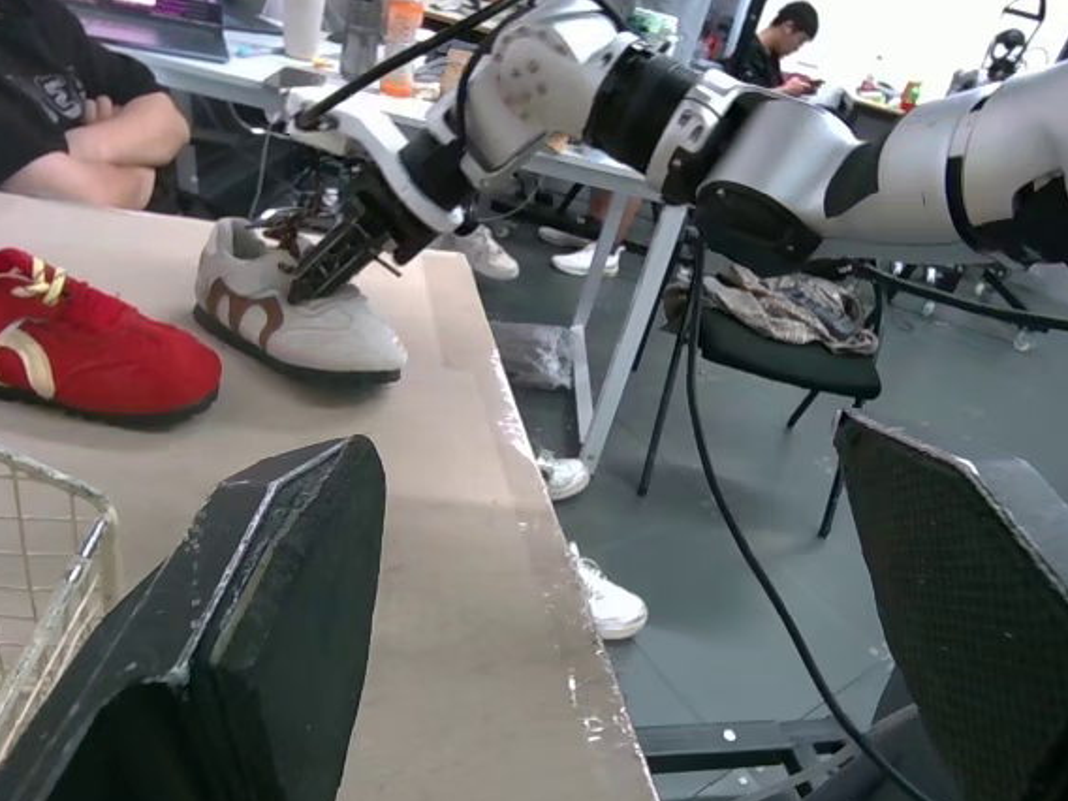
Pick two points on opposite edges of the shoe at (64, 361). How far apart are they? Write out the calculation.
Physical span ≈ 6.3 cm
Edge pixels: (56, 406), (79, 283)
Span in the image = √((79 − 56)² + (406 − 283)²) = 125 px
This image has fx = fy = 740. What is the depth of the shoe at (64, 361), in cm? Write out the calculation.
Depth = focal length × physical span / span in the image = 740 × 6.3 / 125 = 37.3 cm
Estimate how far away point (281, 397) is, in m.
0.420
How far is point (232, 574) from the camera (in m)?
0.061
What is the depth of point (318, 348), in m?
0.408
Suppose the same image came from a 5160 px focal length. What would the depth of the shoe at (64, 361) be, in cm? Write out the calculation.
Depth = focal length × physical span / span in the image = 5160 × 6.3 / 125 = 260.1 cm
